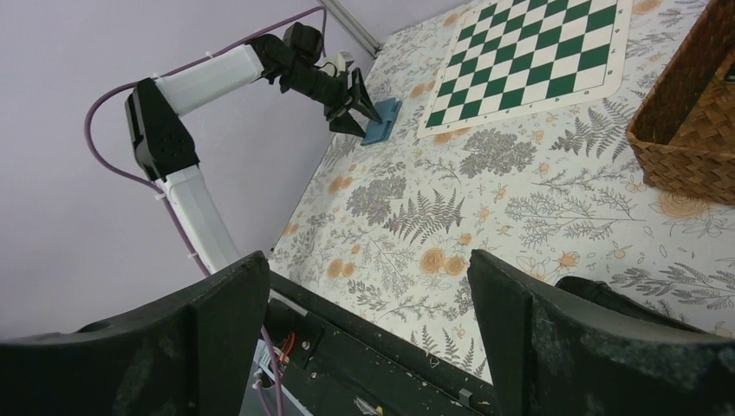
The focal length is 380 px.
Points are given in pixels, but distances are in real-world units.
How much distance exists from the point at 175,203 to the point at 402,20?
2.422 ft

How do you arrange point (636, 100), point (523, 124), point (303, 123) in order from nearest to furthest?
point (636, 100)
point (523, 124)
point (303, 123)

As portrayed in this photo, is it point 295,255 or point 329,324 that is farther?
point 295,255

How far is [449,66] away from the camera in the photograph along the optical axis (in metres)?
0.744

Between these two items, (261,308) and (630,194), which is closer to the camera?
(261,308)

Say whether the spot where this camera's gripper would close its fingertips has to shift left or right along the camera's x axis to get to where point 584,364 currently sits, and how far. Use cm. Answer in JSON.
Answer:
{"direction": "right", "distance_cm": 4.1}

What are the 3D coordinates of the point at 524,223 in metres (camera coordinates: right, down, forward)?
(0.188, 0.013, 0.457)

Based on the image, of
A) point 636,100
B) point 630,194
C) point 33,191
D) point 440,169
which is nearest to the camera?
point 630,194

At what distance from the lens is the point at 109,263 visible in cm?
75.2

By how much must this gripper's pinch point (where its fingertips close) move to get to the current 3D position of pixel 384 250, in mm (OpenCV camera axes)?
(23, 43, 464)

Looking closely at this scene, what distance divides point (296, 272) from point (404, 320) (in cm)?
31.9

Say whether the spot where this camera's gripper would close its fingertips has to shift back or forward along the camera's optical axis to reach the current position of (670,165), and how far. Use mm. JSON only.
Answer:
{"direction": "forward", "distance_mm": 172}

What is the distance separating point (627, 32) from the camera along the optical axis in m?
0.489

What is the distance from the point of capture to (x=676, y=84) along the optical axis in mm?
355

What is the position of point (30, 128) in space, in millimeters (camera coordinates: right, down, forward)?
(-603, -148, 657)

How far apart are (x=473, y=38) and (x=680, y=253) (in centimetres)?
55.3

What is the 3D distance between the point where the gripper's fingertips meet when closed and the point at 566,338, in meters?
0.084

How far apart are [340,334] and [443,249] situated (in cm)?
21.2

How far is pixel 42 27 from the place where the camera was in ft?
2.151

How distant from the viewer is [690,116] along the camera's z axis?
1.247 ft

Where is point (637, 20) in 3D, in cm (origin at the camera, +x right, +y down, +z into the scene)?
(35.0, -25.2, 48.7)

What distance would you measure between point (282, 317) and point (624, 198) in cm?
53.8

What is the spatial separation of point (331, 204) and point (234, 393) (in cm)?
69.0

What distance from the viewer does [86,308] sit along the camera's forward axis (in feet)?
2.407

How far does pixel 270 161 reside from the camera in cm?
95.1

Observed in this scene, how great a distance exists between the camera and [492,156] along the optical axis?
0.546 m
